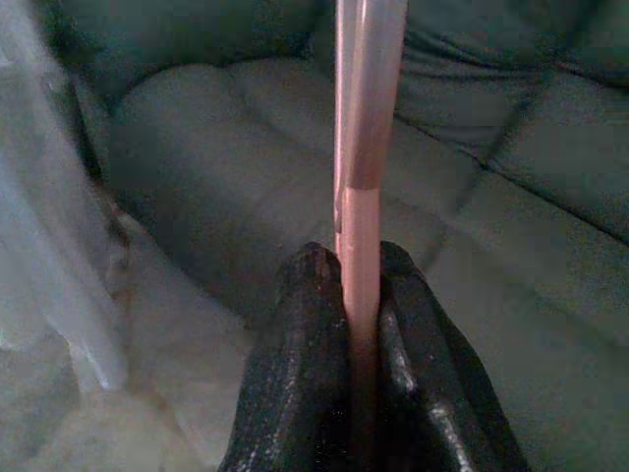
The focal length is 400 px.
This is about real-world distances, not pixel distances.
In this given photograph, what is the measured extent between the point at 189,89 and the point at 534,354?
1.995ft

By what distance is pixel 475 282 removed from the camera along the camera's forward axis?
0.530 m

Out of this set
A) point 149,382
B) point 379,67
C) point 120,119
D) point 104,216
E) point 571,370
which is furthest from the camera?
point 104,216

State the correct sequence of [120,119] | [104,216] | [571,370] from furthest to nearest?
[104,216]
[120,119]
[571,370]

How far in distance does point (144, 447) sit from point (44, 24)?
68.1 cm

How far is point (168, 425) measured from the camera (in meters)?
0.711

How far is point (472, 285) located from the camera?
524mm

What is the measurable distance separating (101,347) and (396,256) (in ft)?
2.292

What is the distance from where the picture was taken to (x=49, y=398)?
68.6cm

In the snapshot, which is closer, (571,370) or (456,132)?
(571,370)

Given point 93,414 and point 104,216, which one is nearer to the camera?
point 93,414

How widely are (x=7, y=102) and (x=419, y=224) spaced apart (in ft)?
1.755

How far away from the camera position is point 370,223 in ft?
0.218

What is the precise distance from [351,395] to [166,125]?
60.4 centimetres

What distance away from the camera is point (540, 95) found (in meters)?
0.809

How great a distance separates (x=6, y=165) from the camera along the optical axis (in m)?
0.403

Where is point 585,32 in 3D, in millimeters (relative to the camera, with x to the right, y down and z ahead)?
(531, -395, 781)

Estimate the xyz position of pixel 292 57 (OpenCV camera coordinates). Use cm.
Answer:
(-5.0, -38.0, 85.7)

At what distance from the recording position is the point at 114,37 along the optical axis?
0.566m

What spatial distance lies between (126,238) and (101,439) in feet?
1.418

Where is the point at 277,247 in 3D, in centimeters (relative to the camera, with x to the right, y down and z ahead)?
(-5.1, 1.9, 53.6)

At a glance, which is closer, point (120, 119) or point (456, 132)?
point (120, 119)

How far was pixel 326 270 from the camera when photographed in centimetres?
7.3
